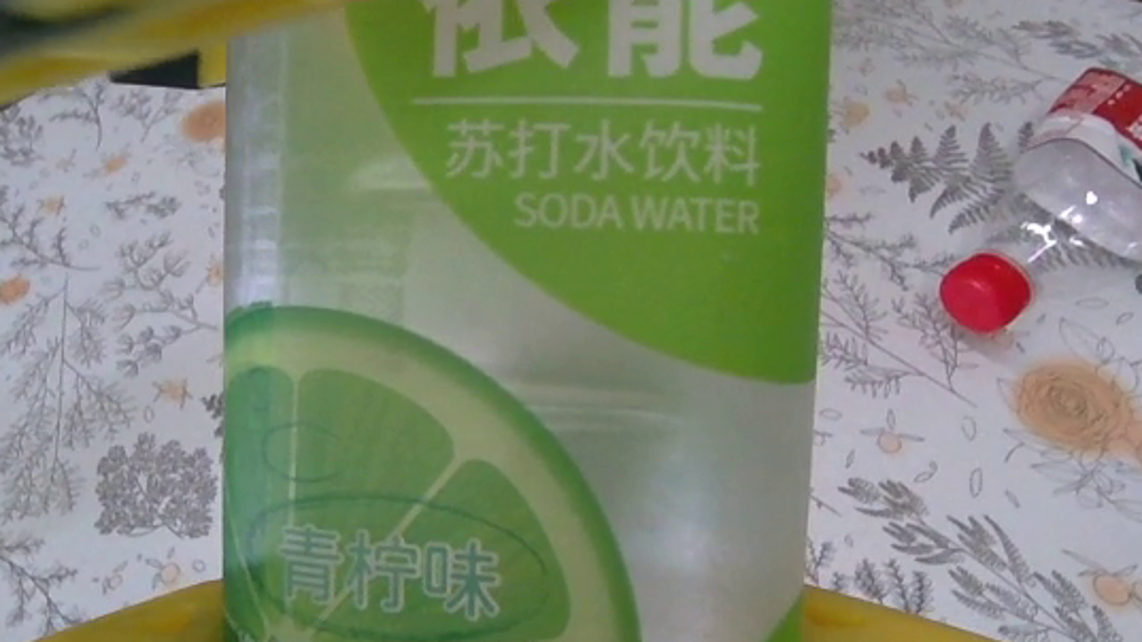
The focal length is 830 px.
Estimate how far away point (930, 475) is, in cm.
33.9
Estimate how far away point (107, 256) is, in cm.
49.2
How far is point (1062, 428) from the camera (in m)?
0.342
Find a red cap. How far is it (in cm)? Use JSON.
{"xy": [983, 292], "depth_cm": 34.4}
